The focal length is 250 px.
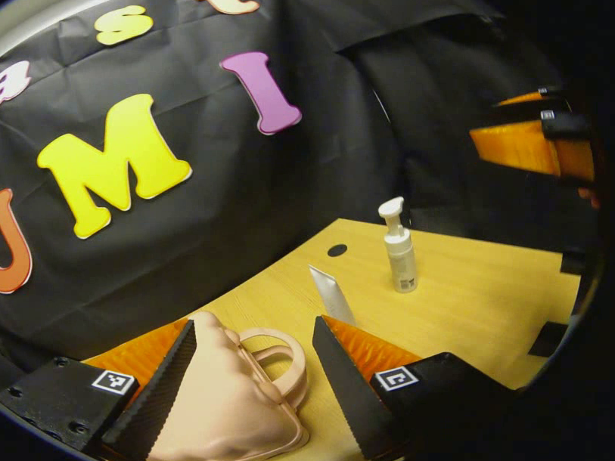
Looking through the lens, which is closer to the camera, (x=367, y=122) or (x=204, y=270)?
(x=204, y=270)

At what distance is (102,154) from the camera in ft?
1.29

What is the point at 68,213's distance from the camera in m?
0.36

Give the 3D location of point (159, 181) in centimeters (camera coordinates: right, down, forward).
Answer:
(-34.4, -13.2, 48.5)

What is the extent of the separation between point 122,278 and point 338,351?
588 mm

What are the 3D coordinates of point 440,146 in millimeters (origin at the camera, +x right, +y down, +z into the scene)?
(478, -311, 704)

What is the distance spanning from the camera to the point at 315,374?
11.60 inches

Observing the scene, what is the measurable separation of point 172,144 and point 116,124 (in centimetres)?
16.9

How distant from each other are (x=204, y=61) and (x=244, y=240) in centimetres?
60.7

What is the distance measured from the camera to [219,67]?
1.643 ft

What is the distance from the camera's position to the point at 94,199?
400mm

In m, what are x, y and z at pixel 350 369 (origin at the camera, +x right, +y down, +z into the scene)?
(0.023, 0.069, 0.090)

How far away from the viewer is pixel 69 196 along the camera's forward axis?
1.177 ft

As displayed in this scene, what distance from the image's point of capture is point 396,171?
2.709ft

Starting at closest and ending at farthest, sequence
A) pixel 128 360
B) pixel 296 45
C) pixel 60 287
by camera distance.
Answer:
pixel 128 360 → pixel 60 287 → pixel 296 45

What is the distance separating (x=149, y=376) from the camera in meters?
0.07

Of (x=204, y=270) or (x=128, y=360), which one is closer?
(x=128, y=360)

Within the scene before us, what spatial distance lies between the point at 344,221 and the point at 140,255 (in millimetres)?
603

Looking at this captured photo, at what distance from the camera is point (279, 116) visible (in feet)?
1.98

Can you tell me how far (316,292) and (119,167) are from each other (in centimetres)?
55.7

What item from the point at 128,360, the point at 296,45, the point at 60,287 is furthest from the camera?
the point at 296,45

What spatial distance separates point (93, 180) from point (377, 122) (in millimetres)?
875

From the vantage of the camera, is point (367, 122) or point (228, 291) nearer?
point (228, 291)
